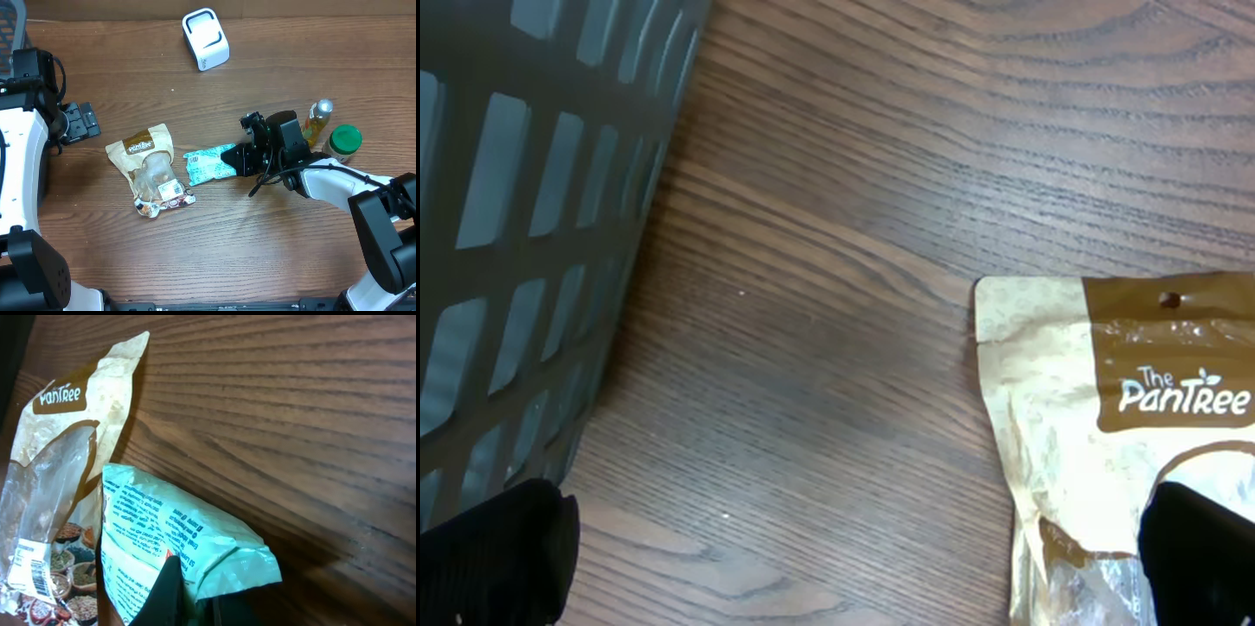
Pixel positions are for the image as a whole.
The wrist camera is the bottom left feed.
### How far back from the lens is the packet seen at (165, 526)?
Looks like 3.9 inches.

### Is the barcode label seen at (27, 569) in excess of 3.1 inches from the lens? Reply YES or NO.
YES.

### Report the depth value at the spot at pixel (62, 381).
Maybe 9.1 inches.

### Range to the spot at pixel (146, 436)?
I'd estimate 7.5 inches.

